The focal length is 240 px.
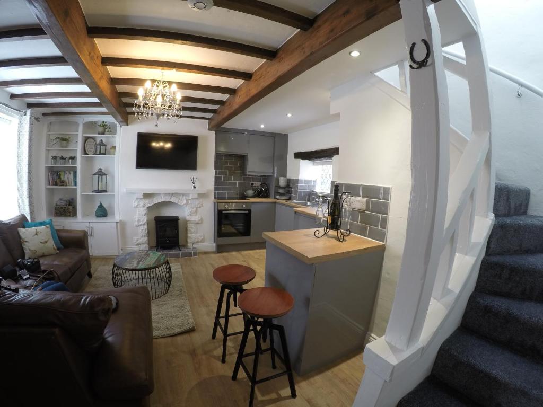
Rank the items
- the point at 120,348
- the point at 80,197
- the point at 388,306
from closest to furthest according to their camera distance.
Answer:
1. the point at 120,348
2. the point at 388,306
3. the point at 80,197

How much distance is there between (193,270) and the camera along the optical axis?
3.67m

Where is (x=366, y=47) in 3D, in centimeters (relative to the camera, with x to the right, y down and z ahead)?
(65, -107, 163)

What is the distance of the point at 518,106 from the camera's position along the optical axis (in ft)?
5.49

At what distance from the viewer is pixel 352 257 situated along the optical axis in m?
1.81

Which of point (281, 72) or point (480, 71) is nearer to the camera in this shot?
point (480, 71)

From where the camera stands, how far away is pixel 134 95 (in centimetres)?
302

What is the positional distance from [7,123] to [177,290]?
339 centimetres

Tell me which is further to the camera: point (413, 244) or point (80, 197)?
point (80, 197)

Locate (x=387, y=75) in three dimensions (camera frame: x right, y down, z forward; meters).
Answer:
(1.05, -1.16, 2.16)

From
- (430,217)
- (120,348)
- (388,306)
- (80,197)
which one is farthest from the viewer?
(80,197)

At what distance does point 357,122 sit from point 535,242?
1487 millimetres

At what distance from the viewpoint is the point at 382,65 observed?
1.92m

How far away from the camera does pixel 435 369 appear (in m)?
1.06

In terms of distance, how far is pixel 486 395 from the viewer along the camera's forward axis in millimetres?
914

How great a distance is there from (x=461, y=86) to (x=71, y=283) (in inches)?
162

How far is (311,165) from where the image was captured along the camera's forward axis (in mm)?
4652

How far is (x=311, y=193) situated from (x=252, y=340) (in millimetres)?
3023

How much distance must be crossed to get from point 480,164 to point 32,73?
12.6ft

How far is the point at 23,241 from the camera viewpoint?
2633mm

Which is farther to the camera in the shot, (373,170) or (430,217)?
(373,170)

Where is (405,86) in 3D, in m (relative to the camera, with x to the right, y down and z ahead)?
(1.02, -0.89, 1.82)

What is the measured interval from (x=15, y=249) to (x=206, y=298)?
2076mm
